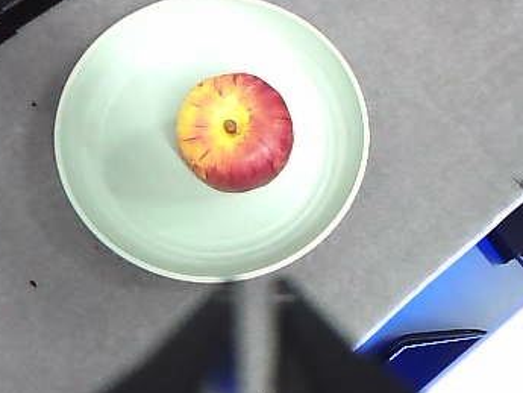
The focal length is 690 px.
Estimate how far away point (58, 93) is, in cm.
47.1
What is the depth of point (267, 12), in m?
0.47
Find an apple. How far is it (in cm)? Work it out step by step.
Position in the image: (235, 137)
Opposite edges: (234, 73), (234, 191)
Apparent size = 191 - 73 = 118 px
Physical size ~ 6.9 cm
Distance = focal length * physical size / apparent size = 690 * 6.9 / 118 = 40.3 cm
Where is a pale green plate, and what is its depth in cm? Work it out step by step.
Position in the image: (131, 188)
Opposite edges: (55, 138), (367, 138)
Apparent size = 367 - 55 = 312 px
Physical size ~ 19.8 cm
Distance = focal length * physical size / apparent size = 690 * 19.8 / 312 = 43.8 cm
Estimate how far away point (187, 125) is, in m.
0.39
